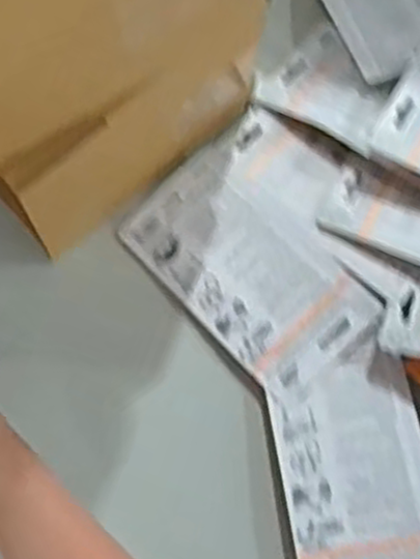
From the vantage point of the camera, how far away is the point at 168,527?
0.605 metres

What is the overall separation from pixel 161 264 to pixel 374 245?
0.564ft

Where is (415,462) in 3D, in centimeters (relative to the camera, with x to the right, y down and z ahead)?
(15.1, 13.5, 60.8)

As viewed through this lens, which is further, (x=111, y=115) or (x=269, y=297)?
(x=269, y=297)

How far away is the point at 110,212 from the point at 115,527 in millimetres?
245

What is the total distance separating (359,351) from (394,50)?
25.8cm

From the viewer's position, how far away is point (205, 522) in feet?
1.979

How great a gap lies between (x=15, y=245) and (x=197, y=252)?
0.154 meters

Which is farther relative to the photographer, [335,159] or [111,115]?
[335,159]

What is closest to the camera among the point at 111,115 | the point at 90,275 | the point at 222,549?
the point at 111,115

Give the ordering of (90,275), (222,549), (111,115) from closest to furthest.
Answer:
(111,115) → (222,549) → (90,275)

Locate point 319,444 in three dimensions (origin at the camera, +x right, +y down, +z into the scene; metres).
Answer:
(0.081, 0.123, 0.609)

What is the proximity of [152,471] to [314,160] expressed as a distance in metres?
0.284

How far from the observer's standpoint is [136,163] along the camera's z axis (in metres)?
0.630

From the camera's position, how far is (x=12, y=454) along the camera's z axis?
1.549 feet

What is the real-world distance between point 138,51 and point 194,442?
295mm

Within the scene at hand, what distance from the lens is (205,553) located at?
0.598 metres

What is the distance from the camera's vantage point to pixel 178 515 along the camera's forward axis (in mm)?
606

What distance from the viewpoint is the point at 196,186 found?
667 millimetres

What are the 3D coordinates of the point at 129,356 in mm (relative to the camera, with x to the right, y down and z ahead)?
(-65, 61, 644)

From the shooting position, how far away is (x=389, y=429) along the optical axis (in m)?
0.614

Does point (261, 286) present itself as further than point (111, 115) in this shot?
Yes

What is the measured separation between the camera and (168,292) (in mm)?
652
